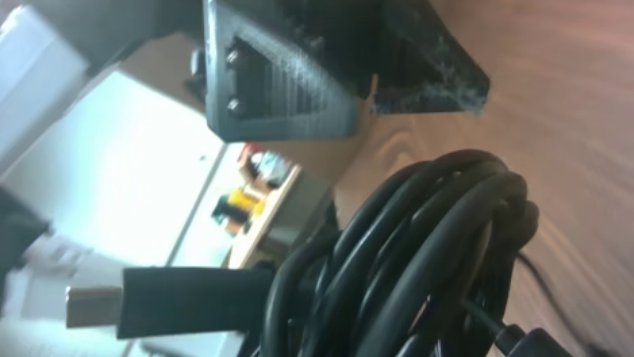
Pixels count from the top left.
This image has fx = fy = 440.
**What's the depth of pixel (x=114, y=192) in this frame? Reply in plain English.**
324.5 cm, roughly.

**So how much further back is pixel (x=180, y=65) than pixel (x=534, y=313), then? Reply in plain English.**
Looks like 50.4 cm.

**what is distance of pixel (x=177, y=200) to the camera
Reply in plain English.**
Roughly 327.5 cm from the viewpoint.

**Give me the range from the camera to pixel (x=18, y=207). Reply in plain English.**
The camera is 37.2 cm from pixel (x=18, y=207).

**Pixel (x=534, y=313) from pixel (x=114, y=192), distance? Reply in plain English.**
Looks like 336.3 cm.

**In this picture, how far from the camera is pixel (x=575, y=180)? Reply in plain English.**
It's about 34.3 cm away.

